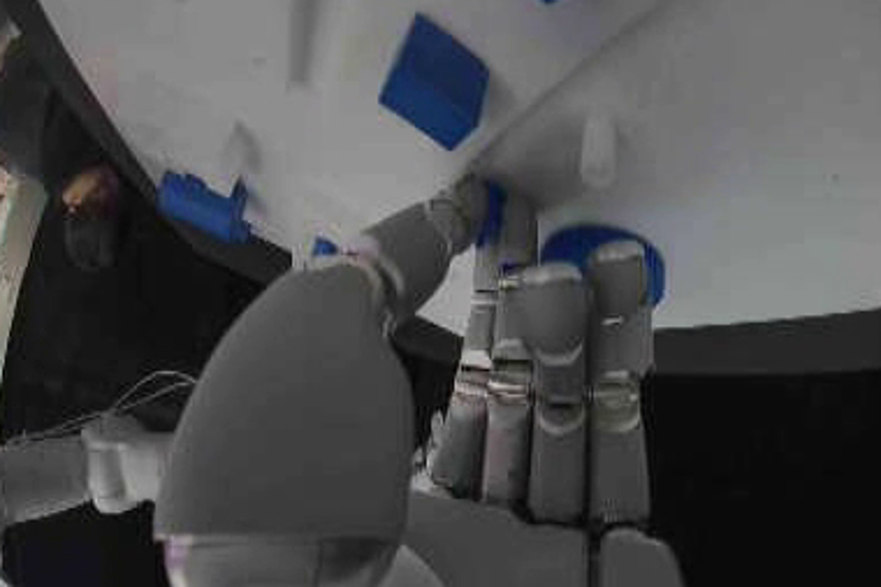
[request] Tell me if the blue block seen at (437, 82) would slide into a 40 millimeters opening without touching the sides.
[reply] yes
